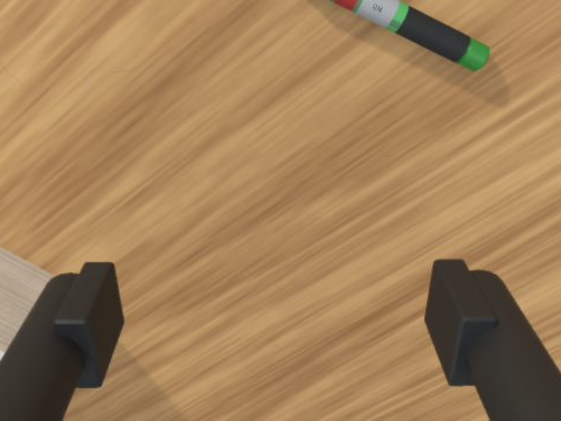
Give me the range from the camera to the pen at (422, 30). Maybe 191 millimetres.
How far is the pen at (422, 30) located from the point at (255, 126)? I'd say 72 millimetres.
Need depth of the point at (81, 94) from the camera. The point at (81, 94) sits about 214 millimetres away.
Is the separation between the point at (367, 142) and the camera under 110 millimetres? no
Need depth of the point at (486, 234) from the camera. About 238 millimetres from the camera.
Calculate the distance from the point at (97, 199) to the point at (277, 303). Around 95 millimetres, point to point.
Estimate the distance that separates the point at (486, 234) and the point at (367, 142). roughly 68 millimetres
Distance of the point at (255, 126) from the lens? The depth is 218 millimetres.
